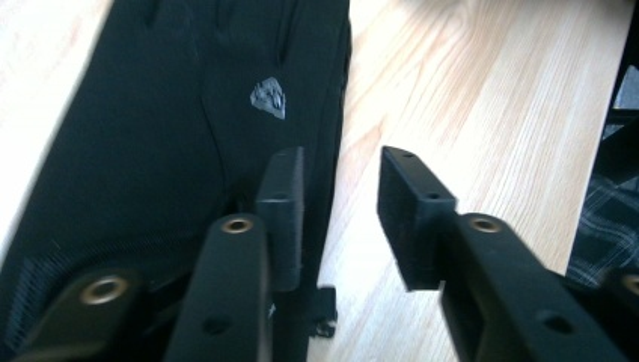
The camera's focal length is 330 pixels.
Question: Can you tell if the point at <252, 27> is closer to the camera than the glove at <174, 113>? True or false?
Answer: False.

